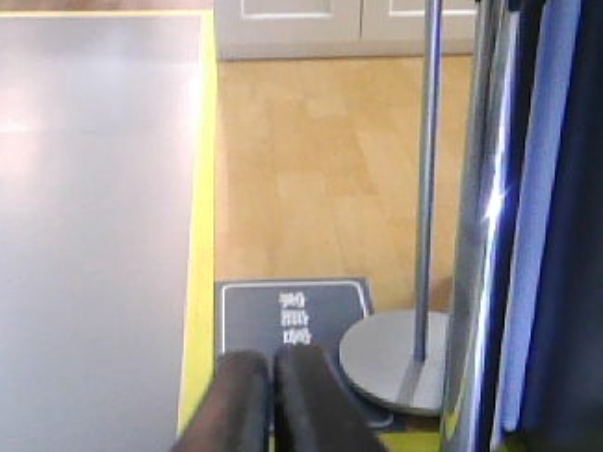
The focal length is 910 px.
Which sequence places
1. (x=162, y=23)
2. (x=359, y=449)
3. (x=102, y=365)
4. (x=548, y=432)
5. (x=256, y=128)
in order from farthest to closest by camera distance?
(x=162, y=23), (x=256, y=128), (x=102, y=365), (x=548, y=432), (x=359, y=449)

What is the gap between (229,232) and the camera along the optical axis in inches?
79.98

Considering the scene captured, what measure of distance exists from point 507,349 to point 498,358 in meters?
0.277

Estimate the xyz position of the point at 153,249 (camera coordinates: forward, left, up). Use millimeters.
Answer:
(1953, 317, -49)

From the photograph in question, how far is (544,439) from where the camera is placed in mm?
1324

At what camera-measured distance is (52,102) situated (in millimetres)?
2685

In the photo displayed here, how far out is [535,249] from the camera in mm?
1255

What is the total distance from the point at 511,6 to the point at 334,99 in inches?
73.06

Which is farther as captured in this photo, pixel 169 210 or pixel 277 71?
pixel 277 71

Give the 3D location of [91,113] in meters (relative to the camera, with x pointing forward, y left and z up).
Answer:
(2.606, 0.603, 0.323)

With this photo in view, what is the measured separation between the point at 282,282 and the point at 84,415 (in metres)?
0.501

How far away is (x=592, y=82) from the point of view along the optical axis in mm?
1081

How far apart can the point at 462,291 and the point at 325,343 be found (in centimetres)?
66.6

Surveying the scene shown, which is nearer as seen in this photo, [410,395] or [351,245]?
[410,395]

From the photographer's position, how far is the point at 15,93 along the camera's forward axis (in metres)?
2.752

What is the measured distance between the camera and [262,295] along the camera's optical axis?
5.901 feet

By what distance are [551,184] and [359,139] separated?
1256mm

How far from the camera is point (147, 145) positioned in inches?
95.13

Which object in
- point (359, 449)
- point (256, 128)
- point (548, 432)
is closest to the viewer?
point (359, 449)

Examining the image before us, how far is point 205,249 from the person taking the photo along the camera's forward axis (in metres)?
1.946

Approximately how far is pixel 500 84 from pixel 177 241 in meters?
1.185

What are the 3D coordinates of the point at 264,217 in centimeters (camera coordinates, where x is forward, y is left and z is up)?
(208.1, 8.5, 1.9)

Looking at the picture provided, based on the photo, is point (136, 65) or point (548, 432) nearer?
point (548, 432)
